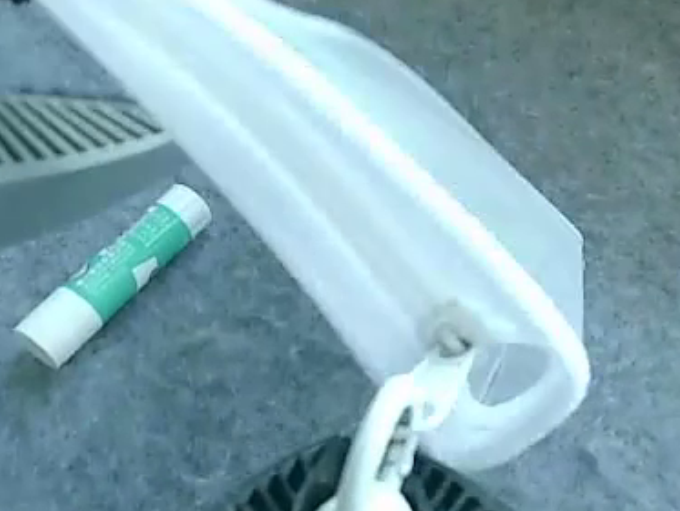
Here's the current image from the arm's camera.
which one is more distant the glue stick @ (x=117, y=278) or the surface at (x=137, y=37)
My answer is the glue stick @ (x=117, y=278).
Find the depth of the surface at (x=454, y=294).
Around 121 mm.
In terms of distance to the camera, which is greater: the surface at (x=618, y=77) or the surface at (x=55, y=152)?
The surface at (x=618, y=77) is the farther one.
